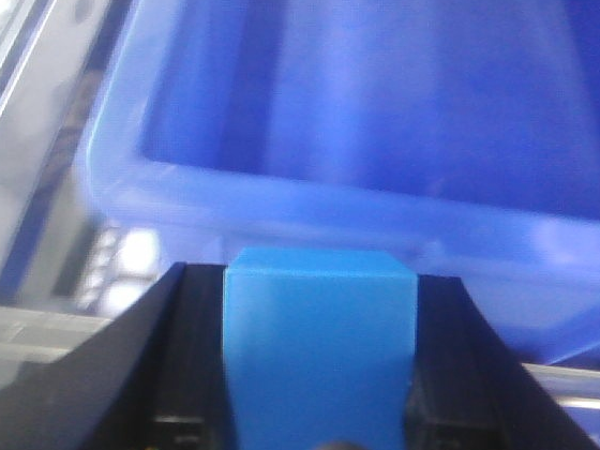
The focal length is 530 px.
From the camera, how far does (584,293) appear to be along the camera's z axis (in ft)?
0.641

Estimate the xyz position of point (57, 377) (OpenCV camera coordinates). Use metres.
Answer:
(-0.034, 0.022, 0.078)

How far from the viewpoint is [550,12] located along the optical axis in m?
0.511

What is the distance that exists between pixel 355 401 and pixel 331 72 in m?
0.370

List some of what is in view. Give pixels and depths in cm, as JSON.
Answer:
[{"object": "large blue bin", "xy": [326, 201], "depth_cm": 18.4}, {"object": "bright blue block", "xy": [319, 351], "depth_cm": 9.8}]

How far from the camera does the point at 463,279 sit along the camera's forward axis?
0.620ft

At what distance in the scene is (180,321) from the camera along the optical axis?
0.344 ft

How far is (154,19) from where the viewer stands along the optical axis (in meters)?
0.211

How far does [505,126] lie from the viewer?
431 millimetres

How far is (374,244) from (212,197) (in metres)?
0.057

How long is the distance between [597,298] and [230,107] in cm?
28.5

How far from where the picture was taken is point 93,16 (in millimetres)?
420

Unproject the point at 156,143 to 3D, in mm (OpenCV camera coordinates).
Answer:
(-53, -30, 196)

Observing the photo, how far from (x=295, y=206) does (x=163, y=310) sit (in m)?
0.086

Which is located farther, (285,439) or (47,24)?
(47,24)

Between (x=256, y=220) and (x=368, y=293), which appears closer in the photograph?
(x=368, y=293)

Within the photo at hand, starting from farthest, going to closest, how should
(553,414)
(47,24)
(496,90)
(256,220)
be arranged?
(496,90), (47,24), (256,220), (553,414)

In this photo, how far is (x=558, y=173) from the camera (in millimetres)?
417
